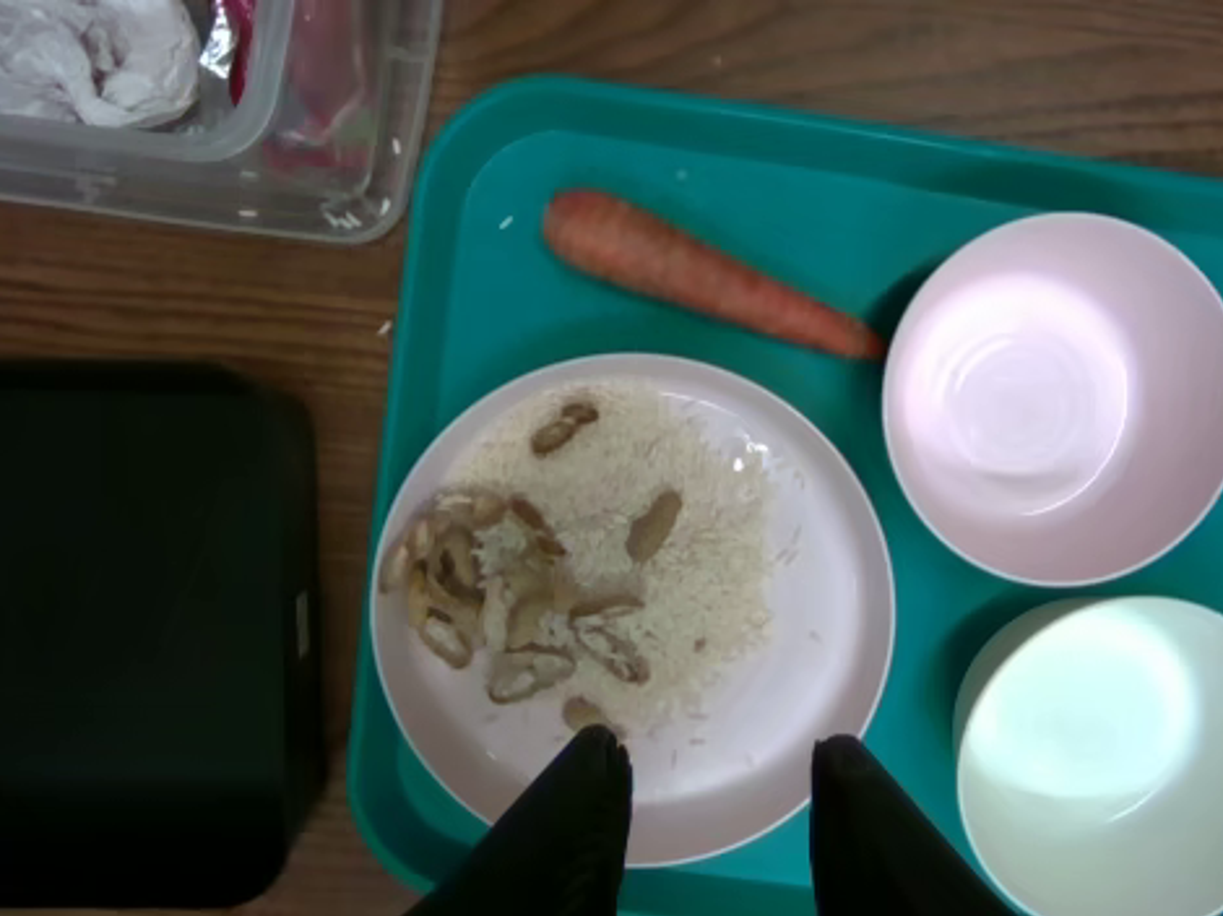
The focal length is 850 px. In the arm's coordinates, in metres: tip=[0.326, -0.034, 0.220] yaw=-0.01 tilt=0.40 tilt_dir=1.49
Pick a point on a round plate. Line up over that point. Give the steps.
Round plate: pixel (716, 763)
Going straight down, the gripper lands at: (702, 530)
Offset right in the picture ≈ 0.007 m
Offset up in the picture ≈ -0.091 m
Picture right, in the arm's axes = (cos(yaw), sin(yaw)) = (cos(-0.01), sin(-0.01)) = (1.000, -0.010)
Picture up, in the arm's axes = (-sin(yaw), cos(yaw)) = (0.010, 1.000)
Move = offset right * picture right + offset up * picture up = 0.007 * (1.000, -0.010) + (-0.091) * (0.010, 1.000) = (0.006, -0.091) m
New position = tip + move = (0.326, -0.034) + (0.006, -0.091) = (0.332, -0.125) m
Distance to move = sqrt(0.006^2 + (-0.091)^2) = 0.091 m
Lined up to begin with (within 0.02 m)? 0.091 >= 0.02, so no
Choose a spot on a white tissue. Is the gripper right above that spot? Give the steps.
White tissue: pixel (71, 61)
Going straight down, the gripper lands at: (702, 530)
Offset right in the picture ≈ -0.200 m
Offset up in the picture ≈ 0.149 m
Picture right, in the arm's axes = (cos(yaw), sin(yaw)) = (cos(-0.01), sin(-0.01)) = (1.000, -0.010)
Picture up, in the arm's axes = (-sin(yaw), cos(yaw)) = (0.010, 1.000)
Move = offset right * picture right + offset up * picture up = -0.200 * (1.000, -0.010) + 0.149 * (0.010, 1.000) = (-0.199, 0.151) m
New position = tip + move = (0.326, -0.034) + (-0.199, 0.151) = (0.127, 0.117) m
Distance to move = sqrt((-0.199)^2 + 0.151^2) = 0.250 m
Lined up (within 0.02 m)? 0.250 >= 0.02, so no
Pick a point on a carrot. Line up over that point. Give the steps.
Carrot: pixel (607, 235)
Going straight down, the gripper lands at: (702, 530)
Offset right in the picture ≈ -0.033 m
Offset up in the picture ≈ 0.101 m
Picture right, in the arm's axes = (cos(yaw), sin(yaw)) = (cos(-0.01), sin(-0.01)) = (1.000, -0.010)
Picture up, in the arm's axes = (-sin(yaw), cos(yaw)) = (0.010, 1.000)
Move = offset right * picture right + offset up * picture up = -0.033 * (1.000, -0.010) + 0.101 * (0.010, 1.000) = (-0.032, 0.101) m
New position = tip + move = (0.326, -0.034) + (-0.032, 0.101) = (0.294, 0.067) m
Distance to move = sqrt((-0.032)^2 + 0.101^2) = 0.106 m
Lined up to begin with (within 0.02 m)? 0.106 >= 0.02, so no
